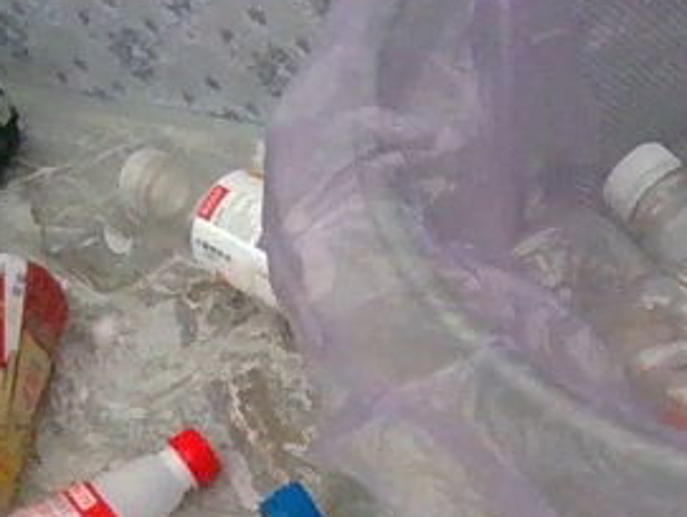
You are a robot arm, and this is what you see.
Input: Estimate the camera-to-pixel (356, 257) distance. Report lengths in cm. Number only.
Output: 23.4
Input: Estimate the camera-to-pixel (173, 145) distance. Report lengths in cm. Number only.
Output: 69.8
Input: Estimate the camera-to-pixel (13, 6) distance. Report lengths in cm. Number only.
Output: 73.6
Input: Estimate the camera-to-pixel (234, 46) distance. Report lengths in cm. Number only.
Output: 66.7
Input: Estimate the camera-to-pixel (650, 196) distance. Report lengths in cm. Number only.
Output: 38.1
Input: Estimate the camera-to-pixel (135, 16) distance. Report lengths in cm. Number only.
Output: 68.5
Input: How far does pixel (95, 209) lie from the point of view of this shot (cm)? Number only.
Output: 68.1
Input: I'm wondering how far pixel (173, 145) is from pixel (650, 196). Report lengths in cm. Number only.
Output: 39.7
